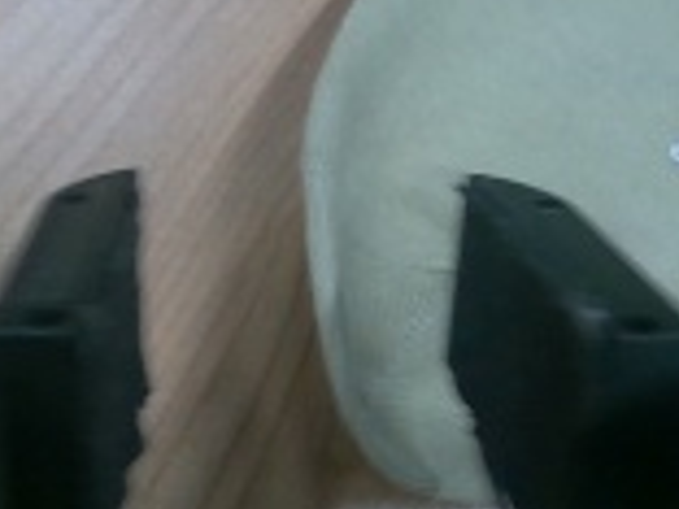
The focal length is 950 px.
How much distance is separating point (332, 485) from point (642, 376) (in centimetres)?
5.8

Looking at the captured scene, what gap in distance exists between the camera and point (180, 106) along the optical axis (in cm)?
13.7

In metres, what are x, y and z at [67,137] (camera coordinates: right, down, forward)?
(-0.039, -0.017, 0.131)

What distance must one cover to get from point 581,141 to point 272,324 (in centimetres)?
5.6

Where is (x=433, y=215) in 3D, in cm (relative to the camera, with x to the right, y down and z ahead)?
(1.2, -0.5, 12.6)

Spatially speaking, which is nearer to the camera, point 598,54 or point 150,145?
point 150,145

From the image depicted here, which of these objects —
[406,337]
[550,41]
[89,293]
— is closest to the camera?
[89,293]

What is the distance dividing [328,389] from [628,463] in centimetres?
5.2

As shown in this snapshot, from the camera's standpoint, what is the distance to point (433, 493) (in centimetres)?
12.4

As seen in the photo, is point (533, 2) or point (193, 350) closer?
point (193, 350)

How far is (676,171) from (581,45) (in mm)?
25

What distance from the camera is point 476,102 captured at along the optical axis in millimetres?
138

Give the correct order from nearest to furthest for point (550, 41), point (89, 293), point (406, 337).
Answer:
point (89, 293)
point (406, 337)
point (550, 41)

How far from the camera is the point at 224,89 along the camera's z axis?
0.139 metres

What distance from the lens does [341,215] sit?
0.124m

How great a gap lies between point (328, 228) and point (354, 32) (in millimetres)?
30

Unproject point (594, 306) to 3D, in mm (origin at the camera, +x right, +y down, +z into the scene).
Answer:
(20, 4, 78)

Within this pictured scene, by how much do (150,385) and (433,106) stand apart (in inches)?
2.17

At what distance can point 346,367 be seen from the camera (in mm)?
116

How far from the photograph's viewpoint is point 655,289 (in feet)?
0.268

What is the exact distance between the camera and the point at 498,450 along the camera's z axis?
0.305ft

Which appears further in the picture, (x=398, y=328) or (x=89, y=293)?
(x=398, y=328)

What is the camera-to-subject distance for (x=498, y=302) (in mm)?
92
